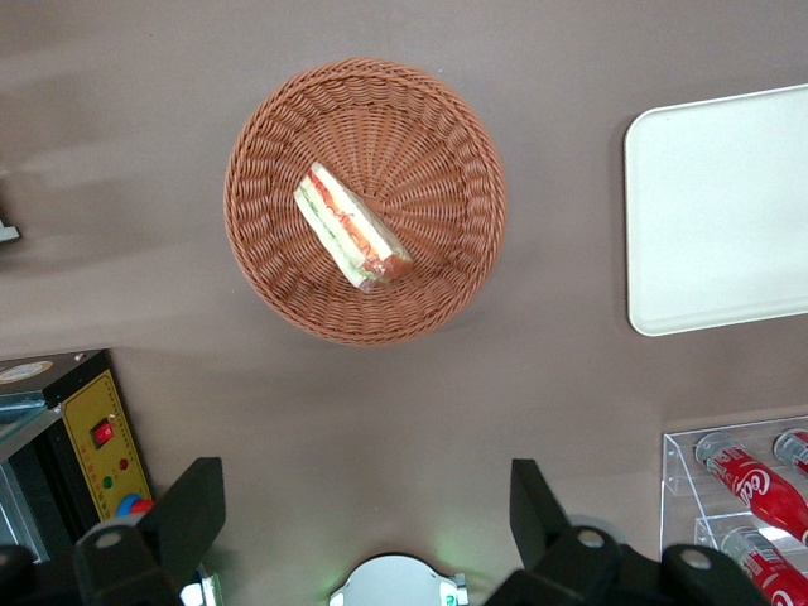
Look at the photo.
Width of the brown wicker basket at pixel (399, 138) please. 28.9 centimetres
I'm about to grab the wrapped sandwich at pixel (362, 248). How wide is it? 5.5 centimetres
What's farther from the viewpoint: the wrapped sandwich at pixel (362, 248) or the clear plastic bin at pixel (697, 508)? the clear plastic bin
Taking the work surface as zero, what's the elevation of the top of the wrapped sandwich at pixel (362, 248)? 12.9 centimetres
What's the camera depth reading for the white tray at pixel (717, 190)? 56.2 centimetres
